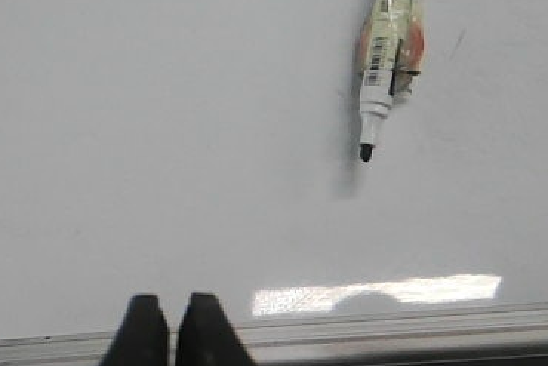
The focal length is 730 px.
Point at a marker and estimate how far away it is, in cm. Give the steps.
Position in the image: (390, 36)
Edges: (366, 18), (423, 30)
Size in pixels = √((423 - 366)² + (30 - 18)²) = 58 px
True size ≈ 2.7 cm
Distance = focal length · true size / size in pixels = 730 · 2.7 / 58 = 34.0 cm
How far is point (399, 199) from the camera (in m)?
0.333
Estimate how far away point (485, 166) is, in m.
0.336
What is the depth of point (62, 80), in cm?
35.4
